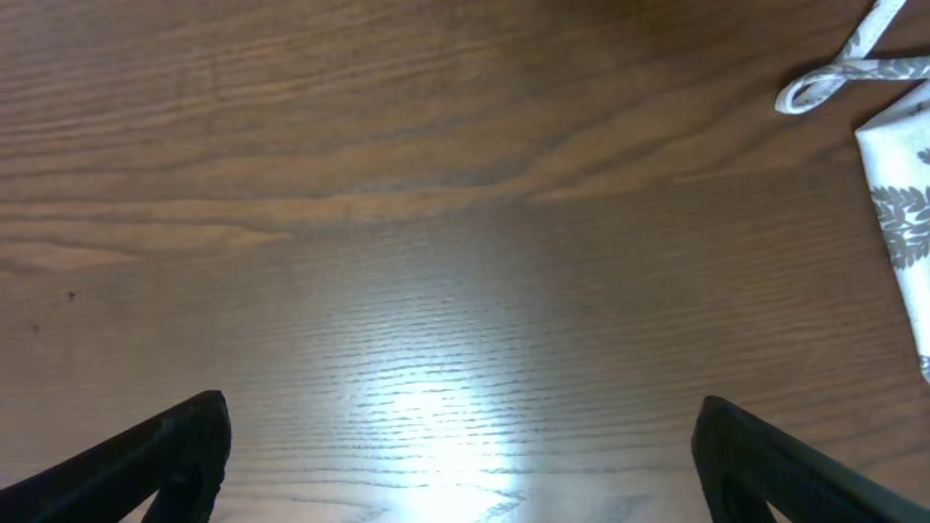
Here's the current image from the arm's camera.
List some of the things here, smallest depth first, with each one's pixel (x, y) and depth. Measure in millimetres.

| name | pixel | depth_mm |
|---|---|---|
| white patterned cloth | [895, 144] | 224 |
| white fabric strap | [805, 93] | 228 |

